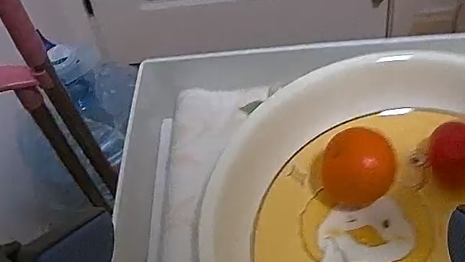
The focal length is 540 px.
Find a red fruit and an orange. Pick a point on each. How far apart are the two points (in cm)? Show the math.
Red fruit: at (459, 157), depth ≈ 24.5 cm
Orange: at (358, 164), depth ≈ 23.6 cm
Difference in the image plane ≈ 5.0 cm
Depth difference = 24.5 - 23.6 = 0.9 cm
Straight-line distance = √(difference in the image plane² + depth difference²) = √(5.0² + 0.9²) = 5.1 cm
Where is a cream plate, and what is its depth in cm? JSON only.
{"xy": [362, 86], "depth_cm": 28.3}
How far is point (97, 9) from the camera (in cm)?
131.8
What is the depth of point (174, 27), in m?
1.383
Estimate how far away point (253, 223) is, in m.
0.246
